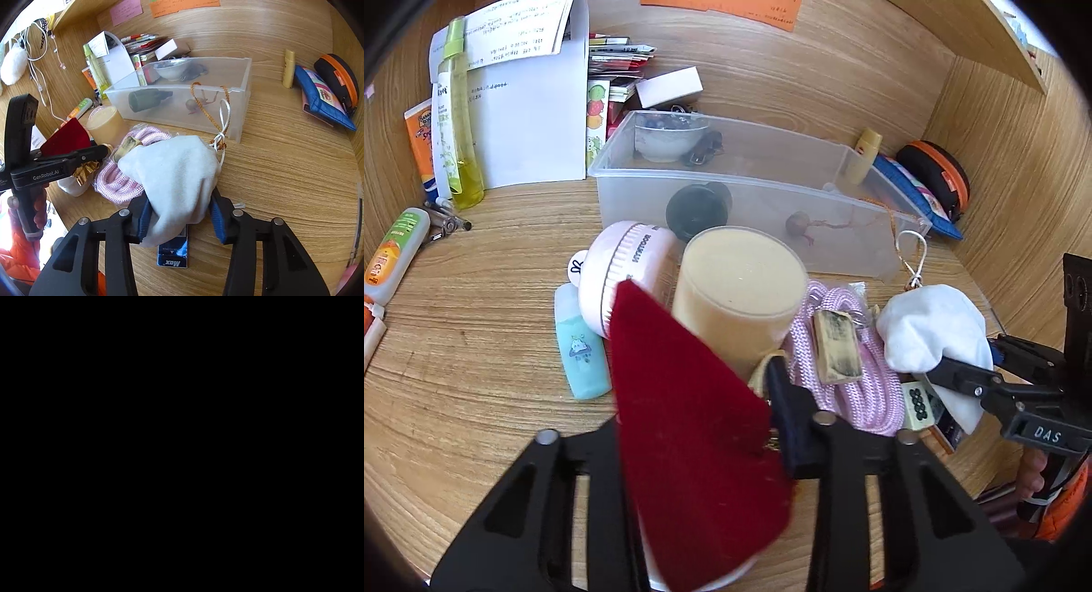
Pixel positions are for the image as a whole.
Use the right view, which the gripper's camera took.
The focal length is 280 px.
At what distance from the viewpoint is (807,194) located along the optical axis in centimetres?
16.0

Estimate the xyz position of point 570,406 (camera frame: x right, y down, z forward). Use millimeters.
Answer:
(-80, 56, 118)

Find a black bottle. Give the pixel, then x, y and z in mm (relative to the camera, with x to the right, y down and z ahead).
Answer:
(698, 209), at (-18, -51, 163)

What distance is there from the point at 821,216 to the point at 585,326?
0.161 m

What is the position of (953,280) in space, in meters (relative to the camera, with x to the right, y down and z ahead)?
(0.320, -0.021, 0.302)

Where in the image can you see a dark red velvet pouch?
(692, 411)

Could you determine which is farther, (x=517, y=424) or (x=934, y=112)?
(x=934, y=112)

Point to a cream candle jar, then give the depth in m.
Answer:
[742,291], 0.104 m

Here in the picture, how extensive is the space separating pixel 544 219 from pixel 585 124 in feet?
0.345

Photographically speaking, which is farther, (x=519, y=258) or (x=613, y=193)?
(x=519, y=258)

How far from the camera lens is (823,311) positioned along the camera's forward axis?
147 mm

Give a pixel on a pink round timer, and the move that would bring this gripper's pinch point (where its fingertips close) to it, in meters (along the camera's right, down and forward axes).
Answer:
(624, 268), offset (-0.043, -0.045, -0.021)

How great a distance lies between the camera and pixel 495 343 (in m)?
0.124

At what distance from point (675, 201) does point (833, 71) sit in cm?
37.4

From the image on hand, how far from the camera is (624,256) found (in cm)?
11.1

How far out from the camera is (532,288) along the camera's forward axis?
157mm

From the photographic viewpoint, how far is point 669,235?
126mm

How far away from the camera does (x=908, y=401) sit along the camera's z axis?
0.140 metres

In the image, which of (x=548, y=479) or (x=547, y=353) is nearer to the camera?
(x=548, y=479)

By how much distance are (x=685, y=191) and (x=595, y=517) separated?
0.151 m

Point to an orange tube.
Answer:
[392, 260]

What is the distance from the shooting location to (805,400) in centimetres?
9.0

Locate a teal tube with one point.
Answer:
[580,350]
